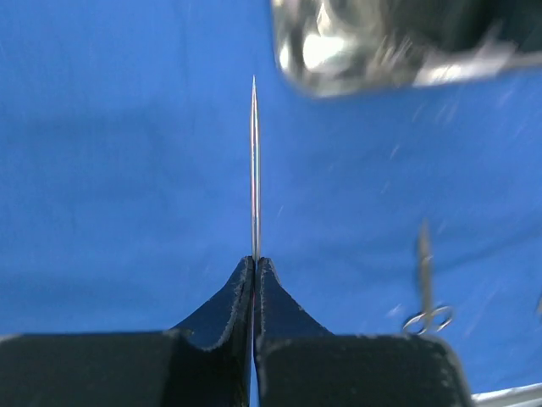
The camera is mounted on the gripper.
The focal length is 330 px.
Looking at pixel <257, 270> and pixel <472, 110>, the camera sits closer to pixel <257, 270>.
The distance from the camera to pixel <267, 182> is 26 centimetres.
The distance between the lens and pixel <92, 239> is 25 centimetres.
